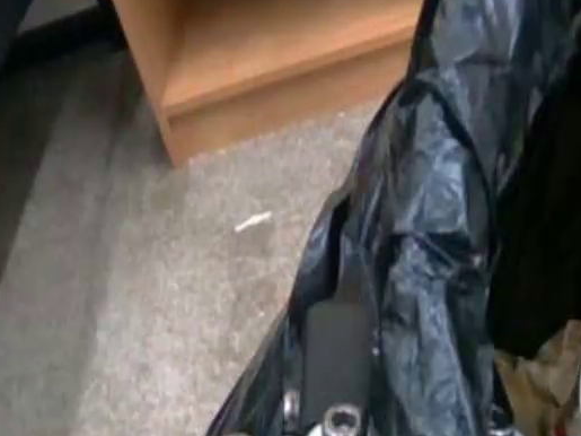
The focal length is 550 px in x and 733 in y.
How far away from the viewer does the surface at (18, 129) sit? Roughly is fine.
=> About 0.97 metres
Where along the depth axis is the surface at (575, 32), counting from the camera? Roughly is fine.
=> About 0.12 metres
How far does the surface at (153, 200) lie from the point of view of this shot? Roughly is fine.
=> About 0.74 metres
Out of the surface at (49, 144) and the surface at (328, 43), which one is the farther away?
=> The surface at (49, 144)
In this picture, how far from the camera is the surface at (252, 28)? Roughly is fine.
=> About 0.79 metres
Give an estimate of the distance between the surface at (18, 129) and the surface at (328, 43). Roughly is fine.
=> About 0.57 metres
